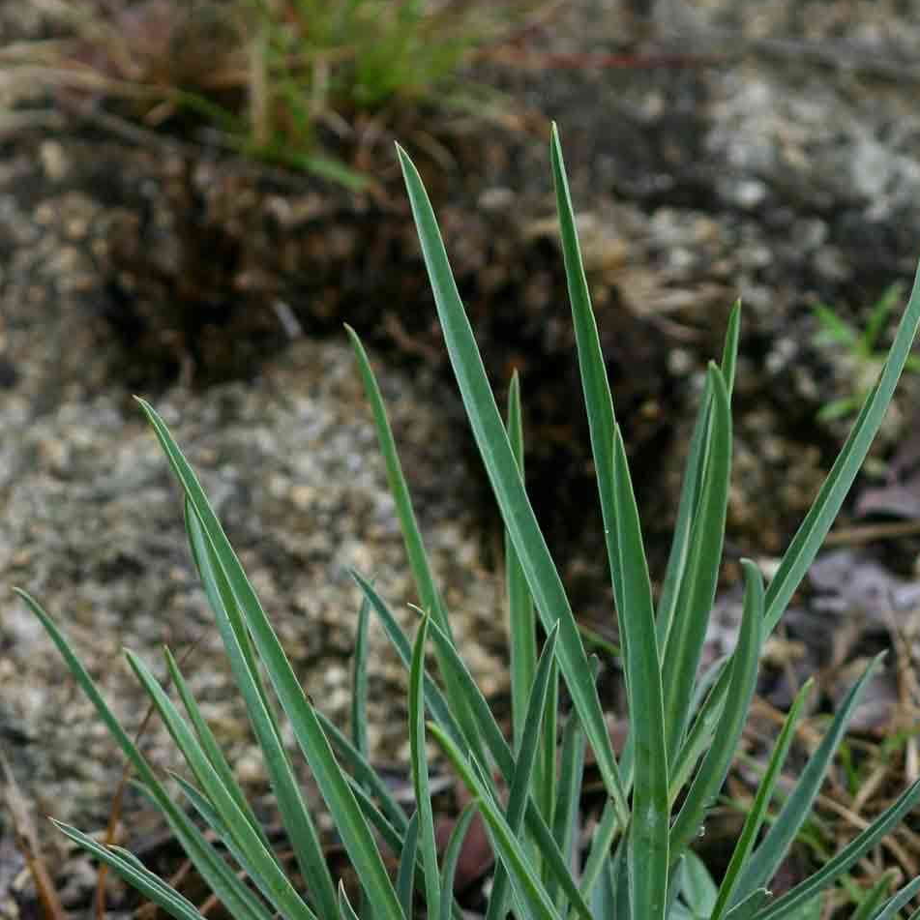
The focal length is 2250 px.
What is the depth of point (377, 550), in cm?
66.9
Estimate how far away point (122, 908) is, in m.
0.581
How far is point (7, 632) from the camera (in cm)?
63.3
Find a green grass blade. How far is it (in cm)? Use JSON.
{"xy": [510, 487], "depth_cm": 40.7}
